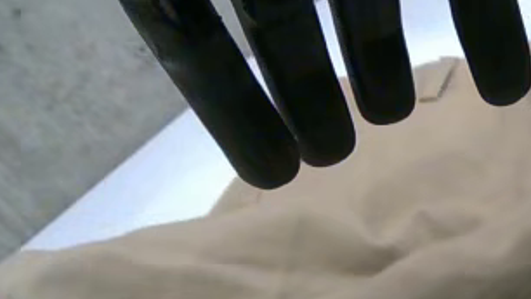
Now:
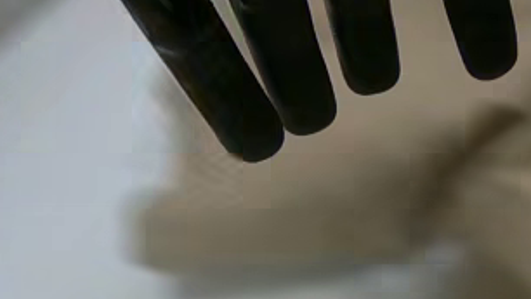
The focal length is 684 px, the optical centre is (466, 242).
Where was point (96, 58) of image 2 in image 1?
out of view
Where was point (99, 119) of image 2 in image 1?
out of view
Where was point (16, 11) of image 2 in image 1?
out of view
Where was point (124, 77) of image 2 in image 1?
out of view
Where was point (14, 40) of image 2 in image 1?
out of view
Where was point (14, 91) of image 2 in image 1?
out of view
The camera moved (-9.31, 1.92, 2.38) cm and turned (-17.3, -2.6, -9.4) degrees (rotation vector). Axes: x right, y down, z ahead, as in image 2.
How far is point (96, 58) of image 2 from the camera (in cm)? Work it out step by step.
Same point in image 1: out of view, so can't triangulate
Depth by eye ≈ 52.0 cm
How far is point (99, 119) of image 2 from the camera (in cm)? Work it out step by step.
Same point in image 1: out of view, so can't triangulate
Depth by eye ≈ 46.5 cm
